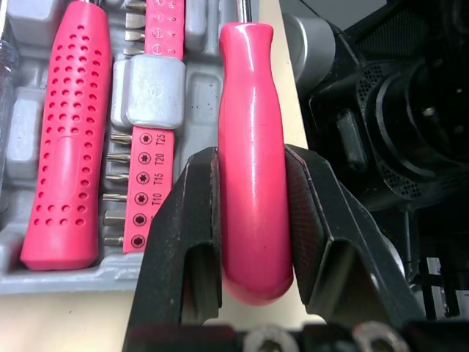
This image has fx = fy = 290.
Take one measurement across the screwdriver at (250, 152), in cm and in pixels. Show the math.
True size ≈ 2.0 cm
Endpoints: (218, 154), (284, 150)
Size in pixels = √((284 − 218)² + (154 − 150)²) = 66 px
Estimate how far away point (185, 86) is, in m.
0.116
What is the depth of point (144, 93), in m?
0.111
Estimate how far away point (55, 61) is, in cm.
10.8
